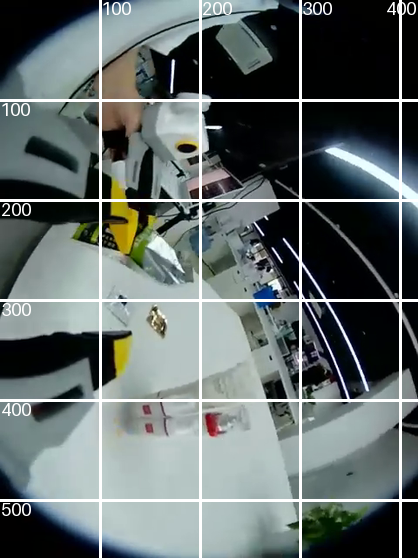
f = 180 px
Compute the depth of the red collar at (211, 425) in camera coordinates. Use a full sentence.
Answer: In camera coordinates, the red collar at (211, 425) has a depth of 18.0 cm.
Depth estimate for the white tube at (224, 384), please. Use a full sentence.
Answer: The white tube at (224, 384) appears at a camera distance of 22.0 cm.
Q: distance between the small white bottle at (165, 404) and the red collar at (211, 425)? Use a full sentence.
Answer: A straight line from the small white bottle at (165, 404) to the red collar at (211, 425) would be 6.6 cm long.
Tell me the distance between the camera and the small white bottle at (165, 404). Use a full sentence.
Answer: The photo places the small white bottle at (165, 404) at a depth of 18.7 cm.
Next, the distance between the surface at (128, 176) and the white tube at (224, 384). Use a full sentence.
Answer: The distance separating the surface at (128, 176) and the white tube at (224, 384) is roughly 27.5 cm.
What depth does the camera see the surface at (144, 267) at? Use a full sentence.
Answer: The camera's distance to the surface at (144, 267) comes out to 17.8 cm.
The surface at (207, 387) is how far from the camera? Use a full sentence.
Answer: The camera's distance to the surface at (207, 387) comes out to 22.5 cm.
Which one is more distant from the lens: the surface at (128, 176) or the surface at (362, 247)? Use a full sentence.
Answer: Of the surface at (128, 176) and the surface at (362, 247), the more distant from the viewpoint is the surface at (362, 247).
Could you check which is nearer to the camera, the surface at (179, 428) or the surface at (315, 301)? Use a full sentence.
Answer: Of the surface at (179, 428) and the surface at (315, 301), the shallower in depth is the surface at (179, 428).
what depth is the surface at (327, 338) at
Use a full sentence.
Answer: The camera sees the surface at (327, 338) at a depth of 459.9 cm.
